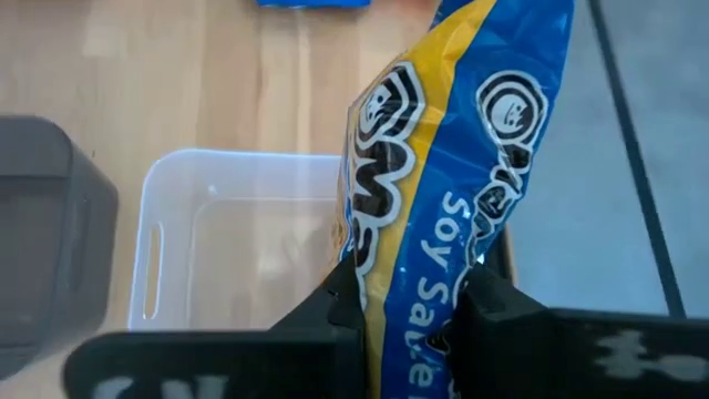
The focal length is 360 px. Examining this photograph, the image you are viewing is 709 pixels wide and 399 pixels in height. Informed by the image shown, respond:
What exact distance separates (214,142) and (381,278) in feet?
0.86

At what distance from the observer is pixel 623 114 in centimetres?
152.1

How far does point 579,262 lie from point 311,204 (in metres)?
1.35

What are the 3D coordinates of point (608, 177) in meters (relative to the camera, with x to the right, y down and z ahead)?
(1.016, -0.092, 1.426)

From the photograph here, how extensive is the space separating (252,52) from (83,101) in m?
0.14

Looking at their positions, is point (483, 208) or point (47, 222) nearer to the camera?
point (483, 208)

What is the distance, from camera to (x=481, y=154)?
0.07 meters

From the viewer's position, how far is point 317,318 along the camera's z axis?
0.203 feet

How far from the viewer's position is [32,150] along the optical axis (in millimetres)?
229

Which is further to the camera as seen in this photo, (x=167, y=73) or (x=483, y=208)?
(x=167, y=73)

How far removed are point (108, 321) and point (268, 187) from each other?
0.14 metres

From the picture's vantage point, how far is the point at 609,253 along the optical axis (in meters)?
1.34

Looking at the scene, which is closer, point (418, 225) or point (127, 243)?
point (418, 225)

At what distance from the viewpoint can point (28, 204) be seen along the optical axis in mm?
254

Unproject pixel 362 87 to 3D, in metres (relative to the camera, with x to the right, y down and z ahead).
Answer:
(0.008, -0.106, 0.335)

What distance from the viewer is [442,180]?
0.07m

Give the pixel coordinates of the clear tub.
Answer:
(239, 239)

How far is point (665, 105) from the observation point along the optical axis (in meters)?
1.58
